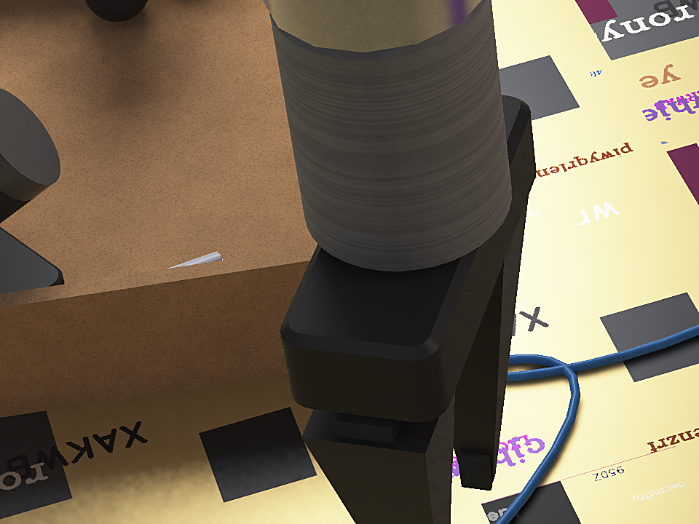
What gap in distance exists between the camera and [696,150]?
1.534 m

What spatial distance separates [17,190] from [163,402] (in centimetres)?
13.4

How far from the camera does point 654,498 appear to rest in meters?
1.350

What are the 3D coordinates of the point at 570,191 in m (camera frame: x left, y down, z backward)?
(-0.119, -0.038, -1.521)

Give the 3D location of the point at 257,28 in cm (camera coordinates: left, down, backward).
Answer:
(5.4, -13.7, -165.4)

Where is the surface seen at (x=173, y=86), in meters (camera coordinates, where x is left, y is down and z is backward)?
(0.101, -0.101, -1.623)

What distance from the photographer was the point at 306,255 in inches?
54.91

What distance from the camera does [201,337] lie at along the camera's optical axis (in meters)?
1.419

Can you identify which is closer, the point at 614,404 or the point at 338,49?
the point at 338,49

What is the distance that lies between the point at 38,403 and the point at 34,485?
0.172 ft

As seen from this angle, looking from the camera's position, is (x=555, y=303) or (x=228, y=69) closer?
(x=555, y=303)

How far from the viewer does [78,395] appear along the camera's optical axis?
1.437 m

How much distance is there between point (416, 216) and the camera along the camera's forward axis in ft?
2.413

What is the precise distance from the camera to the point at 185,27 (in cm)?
166.3

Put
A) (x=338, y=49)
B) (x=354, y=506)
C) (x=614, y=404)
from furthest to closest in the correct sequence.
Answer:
(x=614, y=404)
(x=354, y=506)
(x=338, y=49)

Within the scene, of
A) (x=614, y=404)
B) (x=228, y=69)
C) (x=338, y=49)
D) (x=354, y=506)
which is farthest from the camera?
(x=228, y=69)

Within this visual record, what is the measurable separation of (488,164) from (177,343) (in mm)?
694

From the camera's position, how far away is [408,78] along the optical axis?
706 mm

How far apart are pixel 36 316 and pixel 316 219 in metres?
0.663

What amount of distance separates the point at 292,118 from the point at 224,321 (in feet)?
2.241

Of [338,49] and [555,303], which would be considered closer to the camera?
[338,49]

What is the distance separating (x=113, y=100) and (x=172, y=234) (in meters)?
0.127

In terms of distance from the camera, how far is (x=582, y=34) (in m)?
1.619
